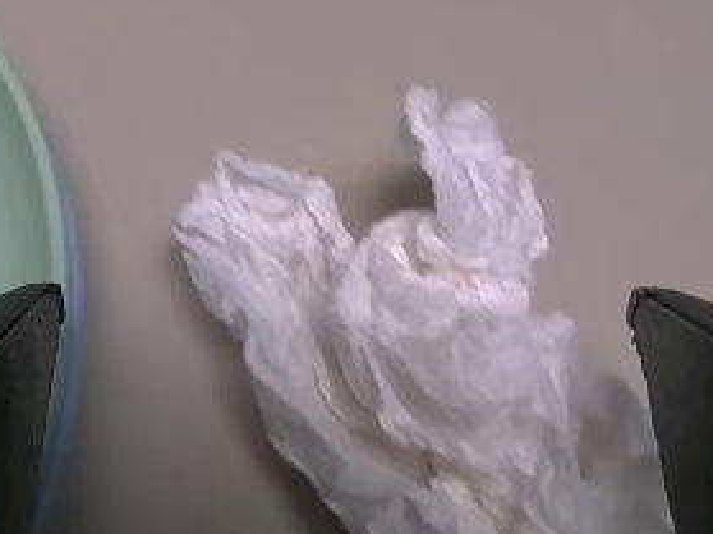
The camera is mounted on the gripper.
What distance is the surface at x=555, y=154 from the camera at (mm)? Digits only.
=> 194
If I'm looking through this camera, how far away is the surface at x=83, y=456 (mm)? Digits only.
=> 156
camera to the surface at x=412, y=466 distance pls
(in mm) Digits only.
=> 138
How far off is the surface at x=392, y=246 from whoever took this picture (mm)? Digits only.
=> 149
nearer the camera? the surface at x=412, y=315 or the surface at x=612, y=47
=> surface at x=412, y=315
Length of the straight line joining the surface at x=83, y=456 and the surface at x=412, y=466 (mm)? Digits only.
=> 53
